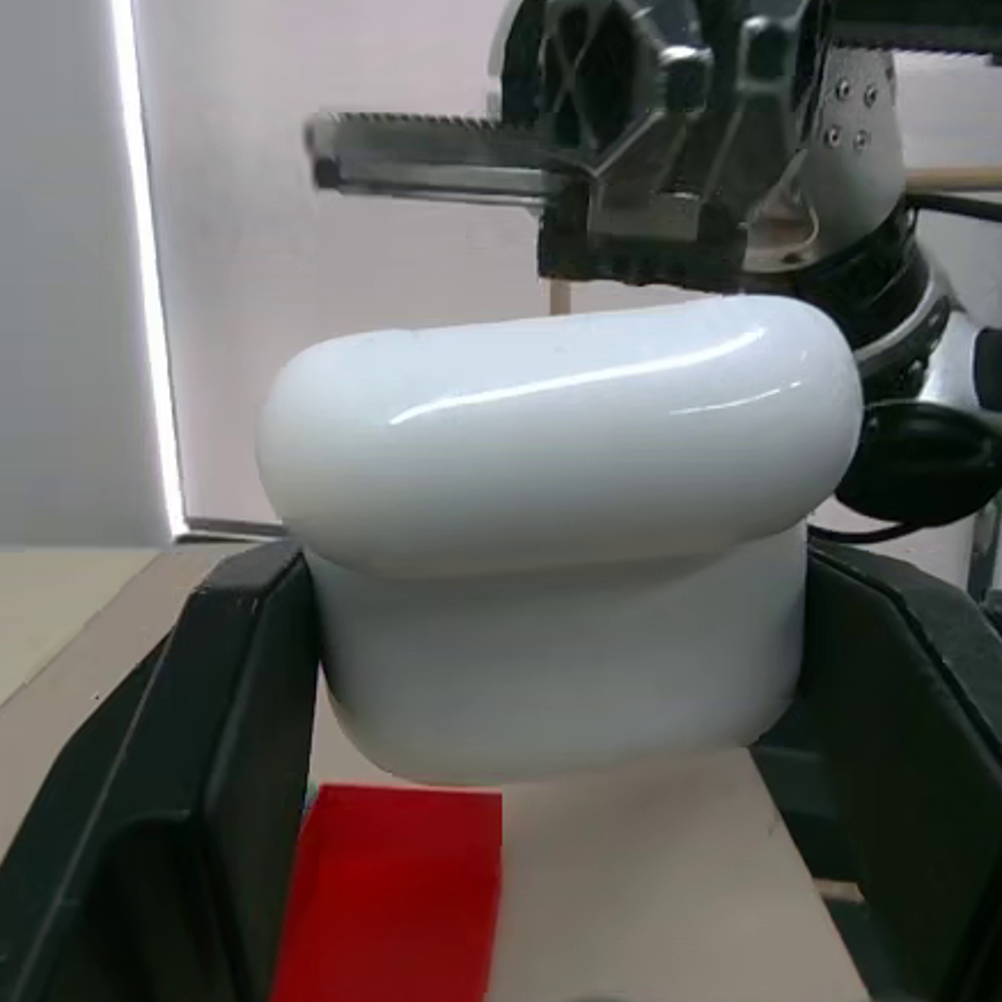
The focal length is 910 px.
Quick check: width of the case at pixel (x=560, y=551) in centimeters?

4.7 cm

